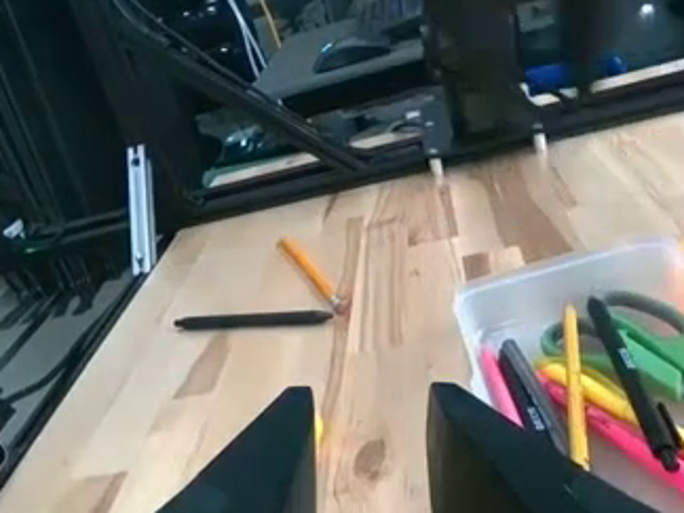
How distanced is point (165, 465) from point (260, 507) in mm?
371

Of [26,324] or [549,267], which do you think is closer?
[549,267]

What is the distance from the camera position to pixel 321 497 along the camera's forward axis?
349mm

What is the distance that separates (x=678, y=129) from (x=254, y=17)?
10.702 ft

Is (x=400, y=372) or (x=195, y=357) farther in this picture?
(x=195, y=357)

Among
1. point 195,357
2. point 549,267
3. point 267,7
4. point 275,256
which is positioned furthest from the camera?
point 267,7

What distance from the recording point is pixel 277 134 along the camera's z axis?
761 mm

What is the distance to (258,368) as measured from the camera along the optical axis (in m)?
0.479

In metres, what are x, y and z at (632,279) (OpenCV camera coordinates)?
(0.175, 0.015, 0.422)

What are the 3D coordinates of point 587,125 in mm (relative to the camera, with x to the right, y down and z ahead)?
(254, -135, 732)

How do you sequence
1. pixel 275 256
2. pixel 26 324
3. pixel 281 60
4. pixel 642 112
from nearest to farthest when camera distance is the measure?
pixel 275 256
pixel 642 112
pixel 281 60
pixel 26 324

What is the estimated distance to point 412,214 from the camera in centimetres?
65.9

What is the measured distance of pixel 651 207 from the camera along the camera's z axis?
54.3 cm

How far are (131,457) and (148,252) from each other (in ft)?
1.137

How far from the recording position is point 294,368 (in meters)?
0.470

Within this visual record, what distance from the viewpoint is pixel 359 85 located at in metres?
1.081

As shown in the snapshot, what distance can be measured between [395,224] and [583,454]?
36.0cm

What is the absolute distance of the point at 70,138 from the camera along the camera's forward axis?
3138mm

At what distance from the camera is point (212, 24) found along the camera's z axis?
11.827 feet

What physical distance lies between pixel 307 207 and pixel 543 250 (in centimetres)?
30.1

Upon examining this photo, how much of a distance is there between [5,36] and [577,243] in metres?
3.057

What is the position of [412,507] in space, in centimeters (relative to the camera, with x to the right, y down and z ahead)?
(3.4, 12.2, 32.8)

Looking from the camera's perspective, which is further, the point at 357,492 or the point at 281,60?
the point at 281,60
